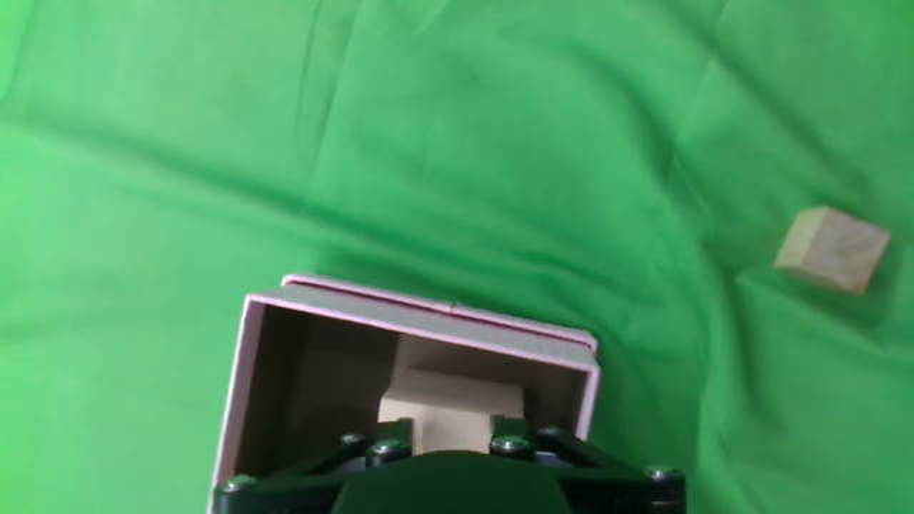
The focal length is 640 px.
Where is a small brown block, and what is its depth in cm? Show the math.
Pixel: (833, 249)
Edge pixels: (818, 283), (847, 215)
Span in the image = √((847 − 818)² + (283 − 215)²) = 74 px
Physical span ≈ 3.3 cm
Depth = focal length × physical span ÷ span in the image = 640 × 3.3 ÷ 74 = 28.5 cm
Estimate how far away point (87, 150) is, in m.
0.352
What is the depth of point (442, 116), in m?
0.335
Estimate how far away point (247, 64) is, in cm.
34.5
